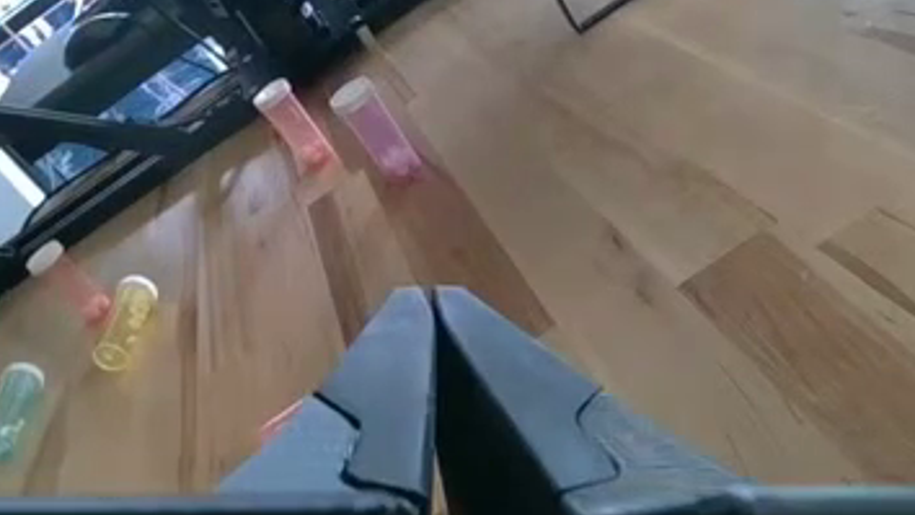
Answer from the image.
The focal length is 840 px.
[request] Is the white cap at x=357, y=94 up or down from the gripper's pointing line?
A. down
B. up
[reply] A
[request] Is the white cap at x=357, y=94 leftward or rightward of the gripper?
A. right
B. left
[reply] B
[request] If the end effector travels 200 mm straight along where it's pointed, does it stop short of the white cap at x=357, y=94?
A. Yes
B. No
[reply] A
